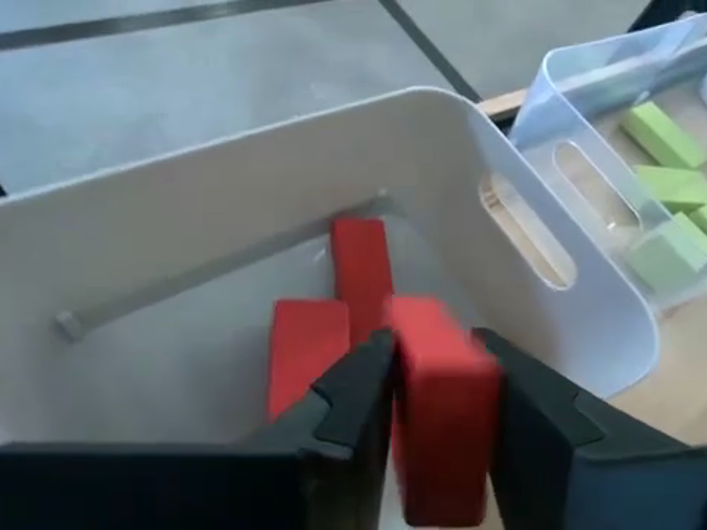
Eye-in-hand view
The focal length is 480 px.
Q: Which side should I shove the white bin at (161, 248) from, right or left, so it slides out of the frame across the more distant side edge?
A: Left.
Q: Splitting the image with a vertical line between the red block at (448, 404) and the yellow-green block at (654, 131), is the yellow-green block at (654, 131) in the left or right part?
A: Right.
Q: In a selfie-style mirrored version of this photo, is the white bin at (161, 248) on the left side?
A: No.
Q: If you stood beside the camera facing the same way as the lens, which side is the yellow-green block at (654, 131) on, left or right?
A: Right.
